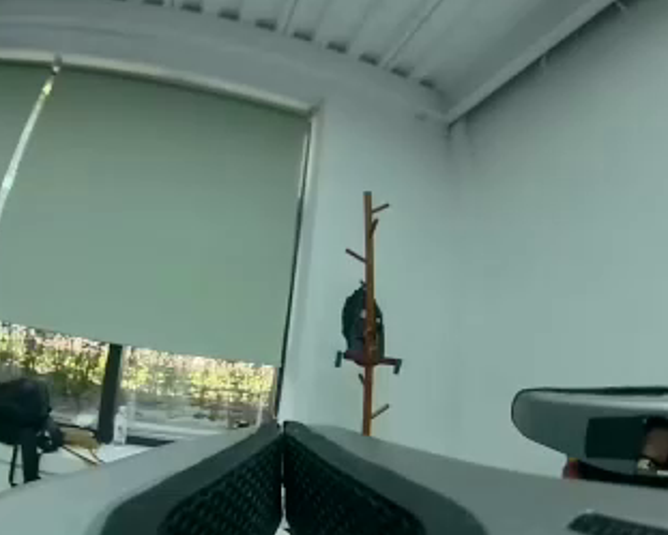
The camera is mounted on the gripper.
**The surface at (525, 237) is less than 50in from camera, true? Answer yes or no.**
No.

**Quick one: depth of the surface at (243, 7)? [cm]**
Approximately 159.7cm.

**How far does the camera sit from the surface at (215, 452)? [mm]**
Approximately 82mm.

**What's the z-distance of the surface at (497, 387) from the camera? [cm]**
Approximately 166.4cm.

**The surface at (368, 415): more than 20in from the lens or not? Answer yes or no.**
Yes.

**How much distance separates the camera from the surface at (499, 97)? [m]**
Approximately 1.992m.

